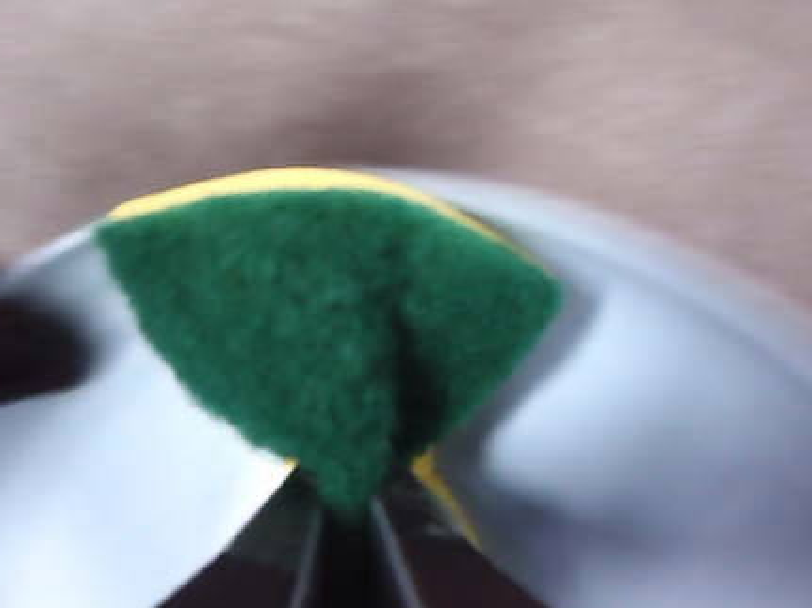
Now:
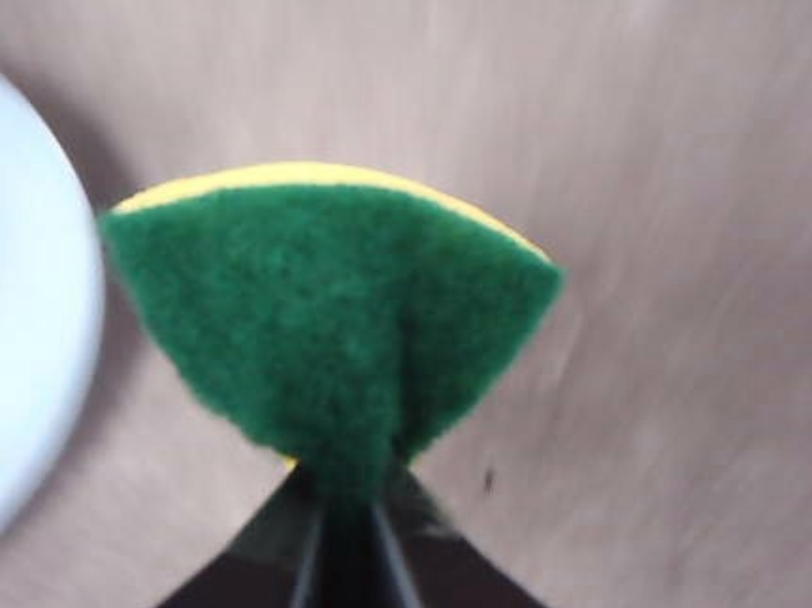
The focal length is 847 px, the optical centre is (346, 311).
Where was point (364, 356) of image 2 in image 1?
moved
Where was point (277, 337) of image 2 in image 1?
moved
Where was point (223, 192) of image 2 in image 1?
moved
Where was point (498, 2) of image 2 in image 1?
out of view
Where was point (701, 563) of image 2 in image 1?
out of view
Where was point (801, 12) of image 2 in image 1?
out of view
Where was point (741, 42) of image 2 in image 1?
out of view
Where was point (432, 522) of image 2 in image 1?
on the gripper
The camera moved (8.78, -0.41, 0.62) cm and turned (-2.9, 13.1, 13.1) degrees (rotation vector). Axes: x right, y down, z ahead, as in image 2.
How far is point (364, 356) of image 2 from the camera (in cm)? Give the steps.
In image 1: it moved, so can't triangulate
Estimated depth ≈ 11.8 cm
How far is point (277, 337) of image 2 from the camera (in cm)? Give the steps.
In image 1: it moved, so can't triangulate
Estimated depth ≈ 12.0 cm
